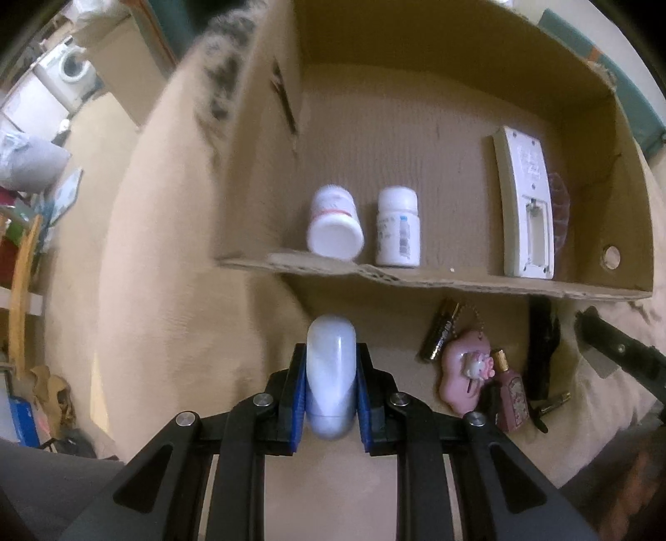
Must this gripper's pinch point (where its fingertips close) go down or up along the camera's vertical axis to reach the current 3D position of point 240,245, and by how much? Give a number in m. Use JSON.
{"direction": "up", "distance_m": 0.047}

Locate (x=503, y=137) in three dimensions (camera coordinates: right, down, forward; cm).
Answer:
(13.8, -11.6, 14.6)

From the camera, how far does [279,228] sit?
14.3 cm

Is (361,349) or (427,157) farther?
(427,157)

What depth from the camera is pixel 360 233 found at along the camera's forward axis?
0.393ft

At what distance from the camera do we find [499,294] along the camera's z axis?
0.157 metres

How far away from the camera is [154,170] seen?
178 millimetres

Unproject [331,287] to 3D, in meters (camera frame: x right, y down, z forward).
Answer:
(0.001, 0.003, 0.154)

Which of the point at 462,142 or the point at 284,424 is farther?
the point at 462,142

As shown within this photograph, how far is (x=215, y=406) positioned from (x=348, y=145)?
196 millimetres

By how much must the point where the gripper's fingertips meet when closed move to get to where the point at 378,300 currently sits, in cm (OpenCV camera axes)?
(2.9, -2.4, 2.3)

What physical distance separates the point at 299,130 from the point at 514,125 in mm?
199

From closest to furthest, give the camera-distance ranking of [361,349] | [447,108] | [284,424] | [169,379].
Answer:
1. [284,424]
2. [361,349]
3. [169,379]
4. [447,108]

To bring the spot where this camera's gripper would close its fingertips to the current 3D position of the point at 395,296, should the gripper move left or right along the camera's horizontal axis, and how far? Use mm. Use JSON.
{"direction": "right", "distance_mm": 40}

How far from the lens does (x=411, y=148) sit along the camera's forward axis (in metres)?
0.163

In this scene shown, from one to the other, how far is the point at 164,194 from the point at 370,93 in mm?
185

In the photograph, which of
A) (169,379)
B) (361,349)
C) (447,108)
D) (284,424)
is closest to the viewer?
(284,424)

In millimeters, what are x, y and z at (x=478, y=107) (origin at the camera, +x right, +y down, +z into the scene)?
(132, -157, 160)

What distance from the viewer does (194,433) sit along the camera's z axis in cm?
6.0

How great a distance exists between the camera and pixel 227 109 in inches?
6.14

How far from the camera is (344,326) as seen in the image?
0.103m

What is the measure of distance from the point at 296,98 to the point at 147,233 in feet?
0.495

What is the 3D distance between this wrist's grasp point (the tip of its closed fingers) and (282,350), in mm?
31

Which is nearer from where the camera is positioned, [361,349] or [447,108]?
[361,349]

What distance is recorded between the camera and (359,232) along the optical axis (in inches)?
4.71

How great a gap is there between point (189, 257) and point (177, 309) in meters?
0.037

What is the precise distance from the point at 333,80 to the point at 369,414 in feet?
0.733
